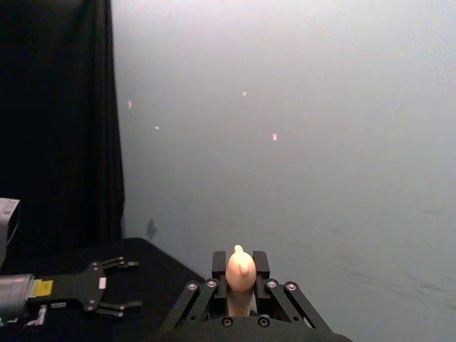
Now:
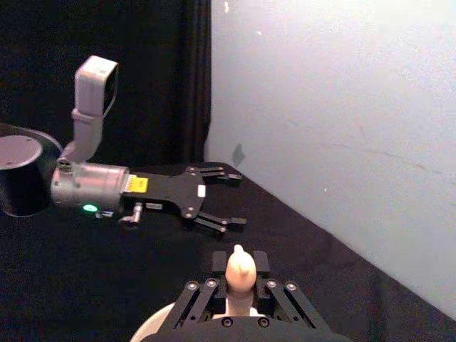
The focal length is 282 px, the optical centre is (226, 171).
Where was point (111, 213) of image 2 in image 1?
[16, 319]
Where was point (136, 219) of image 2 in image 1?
[41, 322]
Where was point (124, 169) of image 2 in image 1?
[29, 276]
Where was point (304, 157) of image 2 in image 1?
[202, 228]
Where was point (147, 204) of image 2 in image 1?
[51, 305]
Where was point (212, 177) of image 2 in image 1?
[113, 267]
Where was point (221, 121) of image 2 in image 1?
[133, 198]
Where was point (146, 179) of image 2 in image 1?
[51, 281]
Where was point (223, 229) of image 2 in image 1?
[120, 314]
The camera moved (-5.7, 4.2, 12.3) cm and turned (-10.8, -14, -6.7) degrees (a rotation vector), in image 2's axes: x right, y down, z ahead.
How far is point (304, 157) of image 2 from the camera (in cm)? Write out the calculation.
Same point in image 1: (202, 228)
Lens distortion: small
Without the rotation = (202, 228) rotated by (10.8, 14, 6.7) degrees = (268, 175)
Disparity in x = 268 - 304 = -36 px
Pixels from centre = 268 - 226 = 42 px
Depth = (focal length * move right - pixels from centre * move ahead) / disparity = (282 * (-5.7) - 42 * 12.3) / (-36) = (-1607.4 - 516.6) / (-36) = -2124 / (-36) = 59.0 cm
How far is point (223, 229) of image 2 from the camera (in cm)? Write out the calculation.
Same point in image 1: (120, 314)
Lens distortion: small
Without the rotation = (120, 314) rotated by (10.8, 14, 6.7) degrees = (187, 238)
Disparity in x = 187 - 223 = -36 px
Pixels from centre = 187 - 226 = -39 px
Depth = (focal length * move right - pixels from centre * move ahead) / disparity = (282 * (-5.7) - (-39) * 12.3) / (-36) = (-1607.4 - (-479.7)) / (-36) = -1127.7 / (-36) = 31.3 cm
